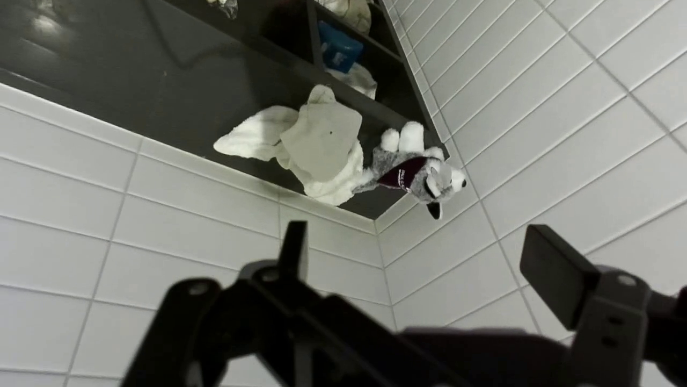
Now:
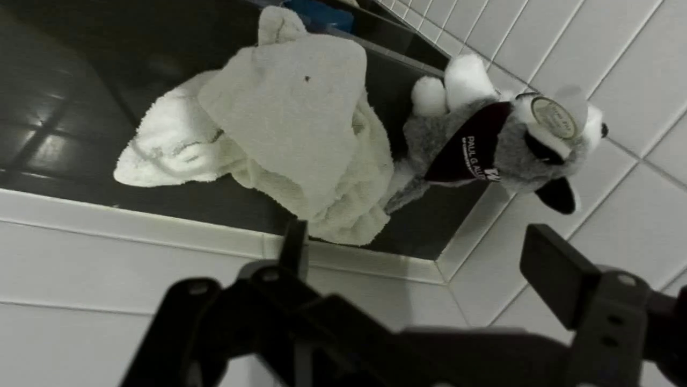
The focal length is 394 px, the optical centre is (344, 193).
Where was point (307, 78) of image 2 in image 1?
[331, 132]
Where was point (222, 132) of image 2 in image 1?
[280, 141]
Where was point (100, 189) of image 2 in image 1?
[202, 149]
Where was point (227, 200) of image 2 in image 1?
[266, 166]
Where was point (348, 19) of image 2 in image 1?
[358, 46]
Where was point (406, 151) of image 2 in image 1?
[371, 164]
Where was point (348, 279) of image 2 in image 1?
[322, 222]
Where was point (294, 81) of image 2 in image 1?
[325, 133]
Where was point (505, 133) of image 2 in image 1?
[418, 174]
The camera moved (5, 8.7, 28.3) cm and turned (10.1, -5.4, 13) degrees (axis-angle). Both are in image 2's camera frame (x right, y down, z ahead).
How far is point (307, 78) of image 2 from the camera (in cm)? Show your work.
In image 1: (331, 132)
Lens distortion: small
With the camera's turn undone = (331, 132) rotated by (-10.1, 5.4, -13) degrees = (362, 202)
Shift in y = 202 - 78 = 124 px
Pixels from centre = 202 - 193 = 9 px
Depth = (focal length * move down - pixels from centre * move ahead) / shift = (394 * 8.7 - 9 * 28.3) / 124 = (3427.8 - 254.7) / 124 = 3173.1 / 124 = 25.6 cm
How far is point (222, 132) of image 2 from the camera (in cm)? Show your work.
In image 1: (280, 141)
Lens distortion: small
With the camera's turn undone = (280, 141) rotated by (-10.1, 5.4, -13) degrees = (316, 222)
Shift in x = 316 - 222 = 94 px
Pixels from centre = 316 - 344 = -28 px
Depth = (focal length * move right - pixels from centre * move ahead) / shift = (394 * 5 - (-28) * 28.3) / 94 = (1970 - (-792.4)) / 94 = 2762.4 / 94 = 29.4 cm
